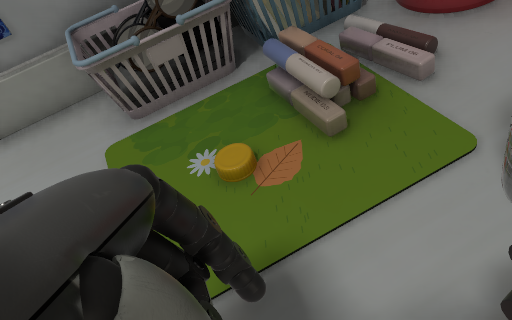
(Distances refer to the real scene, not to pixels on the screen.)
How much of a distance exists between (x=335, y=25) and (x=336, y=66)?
14.7cm

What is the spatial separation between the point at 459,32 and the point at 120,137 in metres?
0.331

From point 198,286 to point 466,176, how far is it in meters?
0.201

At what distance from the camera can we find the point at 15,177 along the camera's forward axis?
403 millimetres

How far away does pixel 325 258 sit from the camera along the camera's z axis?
249mm

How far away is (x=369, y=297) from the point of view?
225 millimetres

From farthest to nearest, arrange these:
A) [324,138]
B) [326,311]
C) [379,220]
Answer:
[324,138]
[379,220]
[326,311]

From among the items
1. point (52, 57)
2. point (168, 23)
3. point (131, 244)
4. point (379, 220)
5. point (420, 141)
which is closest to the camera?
point (131, 244)

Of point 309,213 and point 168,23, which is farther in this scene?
point 168,23

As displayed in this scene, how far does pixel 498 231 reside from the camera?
232mm

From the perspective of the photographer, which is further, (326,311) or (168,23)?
(168,23)

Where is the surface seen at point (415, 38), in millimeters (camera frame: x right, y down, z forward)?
(138, -105, 359)

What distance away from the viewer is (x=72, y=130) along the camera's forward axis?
1.437ft

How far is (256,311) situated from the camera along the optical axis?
0.236 m

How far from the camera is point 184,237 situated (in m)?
0.138

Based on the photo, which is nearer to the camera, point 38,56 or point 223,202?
point 223,202

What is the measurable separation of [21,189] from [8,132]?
11.4 cm

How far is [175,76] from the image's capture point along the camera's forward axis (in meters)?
0.416

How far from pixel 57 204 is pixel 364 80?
288 mm

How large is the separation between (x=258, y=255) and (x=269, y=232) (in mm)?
18

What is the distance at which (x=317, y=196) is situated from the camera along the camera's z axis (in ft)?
0.923

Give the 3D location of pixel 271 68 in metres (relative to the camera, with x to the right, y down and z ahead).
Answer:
(0.015, -0.091, 0.415)

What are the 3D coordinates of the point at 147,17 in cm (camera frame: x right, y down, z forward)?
(-11.2, -14.7, 42.8)
